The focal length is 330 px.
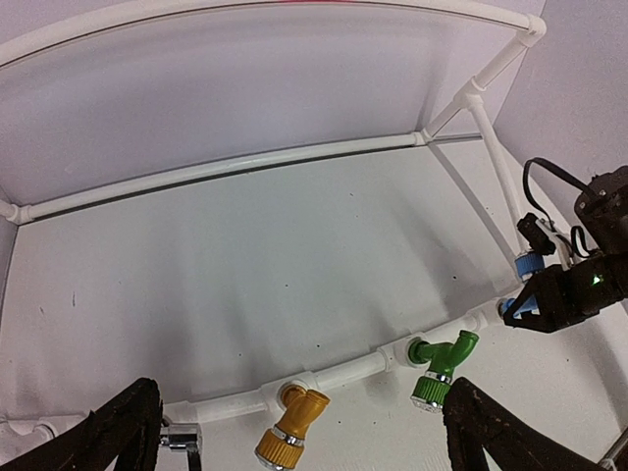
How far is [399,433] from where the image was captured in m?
0.34

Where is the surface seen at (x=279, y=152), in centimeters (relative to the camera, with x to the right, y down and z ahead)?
(-5.0, -14.7, 62.5)

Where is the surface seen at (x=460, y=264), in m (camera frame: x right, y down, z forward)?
(0.252, 0.056, 0.502)

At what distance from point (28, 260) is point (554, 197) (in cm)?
108.6

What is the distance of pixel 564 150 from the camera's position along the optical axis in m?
0.58

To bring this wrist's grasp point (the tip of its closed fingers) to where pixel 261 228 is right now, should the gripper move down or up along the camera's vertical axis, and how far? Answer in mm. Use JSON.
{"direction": "up", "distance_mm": 54}

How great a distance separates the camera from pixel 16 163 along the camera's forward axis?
0.45 metres

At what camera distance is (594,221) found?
8.22 inches

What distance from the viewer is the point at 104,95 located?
434 millimetres

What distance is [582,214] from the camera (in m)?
0.22

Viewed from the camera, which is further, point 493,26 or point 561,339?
point 493,26

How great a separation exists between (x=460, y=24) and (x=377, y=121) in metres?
0.27

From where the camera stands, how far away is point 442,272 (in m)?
0.49

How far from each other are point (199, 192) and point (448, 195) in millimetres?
459

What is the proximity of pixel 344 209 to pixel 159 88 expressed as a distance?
1.196 feet

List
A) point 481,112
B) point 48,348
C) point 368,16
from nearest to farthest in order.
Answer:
point 48,348 → point 368,16 → point 481,112

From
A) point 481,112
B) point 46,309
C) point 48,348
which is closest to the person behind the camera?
point 48,348

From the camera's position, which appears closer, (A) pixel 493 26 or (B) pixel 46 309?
(B) pixel 46 309

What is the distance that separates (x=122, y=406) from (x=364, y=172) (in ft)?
1.94

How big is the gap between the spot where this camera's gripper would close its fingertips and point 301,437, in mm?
195

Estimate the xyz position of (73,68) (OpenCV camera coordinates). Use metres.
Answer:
(-0.348, -0.242, 0.378)

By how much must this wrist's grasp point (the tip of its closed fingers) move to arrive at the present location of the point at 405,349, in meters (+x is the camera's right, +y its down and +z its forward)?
(0.115, 0.086, 0.262)

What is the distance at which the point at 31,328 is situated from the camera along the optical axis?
37.7 cm

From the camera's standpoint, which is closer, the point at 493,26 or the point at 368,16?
the point at 368,16

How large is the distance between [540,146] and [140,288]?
2.874 ft

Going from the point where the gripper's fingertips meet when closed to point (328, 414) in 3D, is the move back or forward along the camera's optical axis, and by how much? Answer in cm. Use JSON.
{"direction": "forward", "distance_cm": 26.3}

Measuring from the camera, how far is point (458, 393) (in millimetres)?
85
